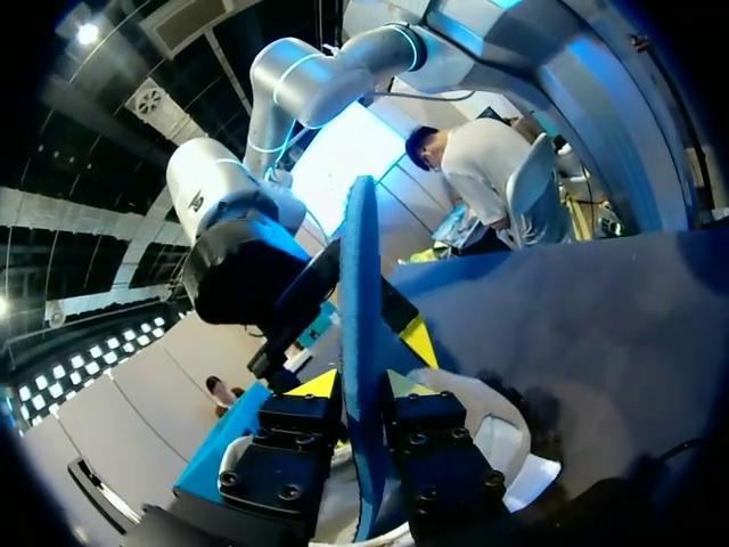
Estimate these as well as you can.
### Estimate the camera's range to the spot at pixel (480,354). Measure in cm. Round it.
approx. 25 centimeters

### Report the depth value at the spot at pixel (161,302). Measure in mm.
approx. 4782 millimeters

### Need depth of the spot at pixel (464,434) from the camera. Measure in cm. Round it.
approx. 6 centimeters

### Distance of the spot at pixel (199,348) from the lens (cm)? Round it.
approx. 209 centimeters

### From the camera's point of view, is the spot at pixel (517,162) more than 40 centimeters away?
yes

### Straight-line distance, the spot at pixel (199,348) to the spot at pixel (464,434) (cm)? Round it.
approx. 279 centimeters

